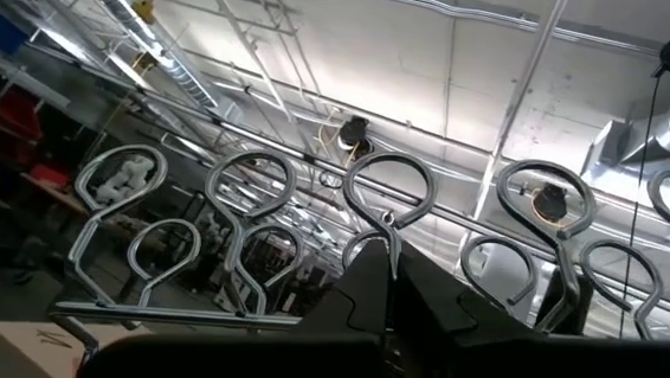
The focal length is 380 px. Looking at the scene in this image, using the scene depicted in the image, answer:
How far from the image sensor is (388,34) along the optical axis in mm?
2807

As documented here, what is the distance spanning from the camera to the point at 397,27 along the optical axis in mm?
2705

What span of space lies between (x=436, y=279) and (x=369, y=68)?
339.3 centimetres

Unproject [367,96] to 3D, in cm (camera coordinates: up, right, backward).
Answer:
(89.9, 32.0, -369.6)

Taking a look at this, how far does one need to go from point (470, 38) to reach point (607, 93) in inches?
35.66

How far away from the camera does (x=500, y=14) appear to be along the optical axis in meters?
2.16

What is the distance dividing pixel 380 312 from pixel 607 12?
95.81 inches

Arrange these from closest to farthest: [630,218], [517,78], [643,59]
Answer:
[643,59], [517,78], [630,218]

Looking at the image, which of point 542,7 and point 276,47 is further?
point 276,47

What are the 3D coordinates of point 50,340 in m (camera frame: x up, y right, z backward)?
(-0.514, -0.964, -1.315)

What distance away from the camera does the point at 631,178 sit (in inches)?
89.85

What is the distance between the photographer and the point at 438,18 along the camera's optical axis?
2441 mm

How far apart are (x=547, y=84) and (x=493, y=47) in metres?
0.45

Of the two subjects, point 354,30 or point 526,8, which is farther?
point 354,30

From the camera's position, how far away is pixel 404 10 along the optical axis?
8.294 feet

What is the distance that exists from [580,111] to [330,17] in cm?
194.4

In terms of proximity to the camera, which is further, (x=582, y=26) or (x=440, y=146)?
(x=440, y=146)

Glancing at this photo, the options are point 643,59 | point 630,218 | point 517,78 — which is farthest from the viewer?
point 630,218

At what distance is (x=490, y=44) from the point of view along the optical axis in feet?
7.87

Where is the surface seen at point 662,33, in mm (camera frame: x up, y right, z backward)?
(768, 1621, -1799)

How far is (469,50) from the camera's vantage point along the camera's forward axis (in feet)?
8.30

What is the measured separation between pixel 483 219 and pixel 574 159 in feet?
4.36

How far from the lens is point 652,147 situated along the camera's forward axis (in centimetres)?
196.8
